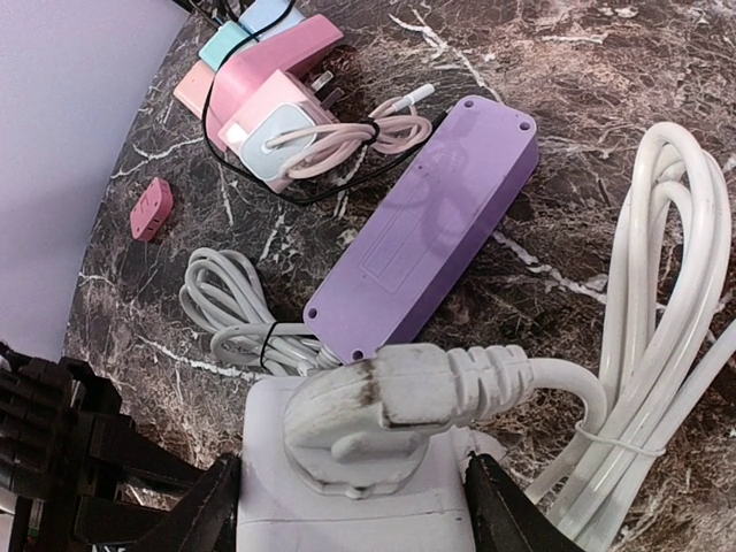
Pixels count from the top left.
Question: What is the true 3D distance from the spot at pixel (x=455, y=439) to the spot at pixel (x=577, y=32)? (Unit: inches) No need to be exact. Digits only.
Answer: 10

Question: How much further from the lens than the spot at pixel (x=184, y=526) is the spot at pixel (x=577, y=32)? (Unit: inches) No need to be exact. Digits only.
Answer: 6

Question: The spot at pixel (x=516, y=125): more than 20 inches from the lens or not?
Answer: No

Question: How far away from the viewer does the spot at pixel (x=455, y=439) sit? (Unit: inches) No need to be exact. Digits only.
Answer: 4

